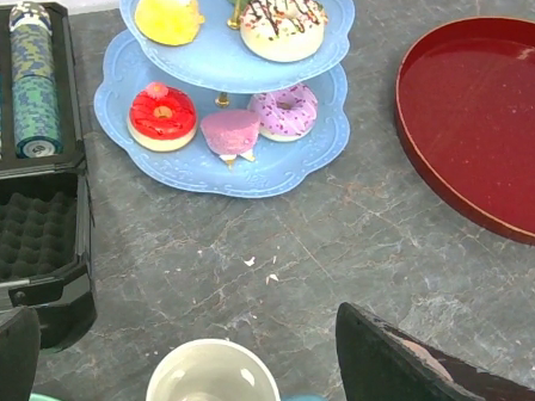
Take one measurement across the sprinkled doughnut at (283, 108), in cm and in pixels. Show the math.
True size ≈ 6.0 cm
Opposite edges: (260, 121), (317, 106)
Apparent size = √((317 − 260)² + (121 − 106)²) = 59 px
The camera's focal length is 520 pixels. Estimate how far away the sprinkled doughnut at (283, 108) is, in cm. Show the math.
Distance from the camera = focal length × true size ÷ apparent size = 520 × 6.0 ÷ 59 = 52.9 cm
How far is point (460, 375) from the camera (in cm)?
9.2
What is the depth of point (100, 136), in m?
0.52
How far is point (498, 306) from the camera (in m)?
0.46
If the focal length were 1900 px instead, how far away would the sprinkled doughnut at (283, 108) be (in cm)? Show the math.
Distance from the camera = focal length × true size ÷ apparent size = 1900 × 6.0 ÷ 59 = 193.2 cm
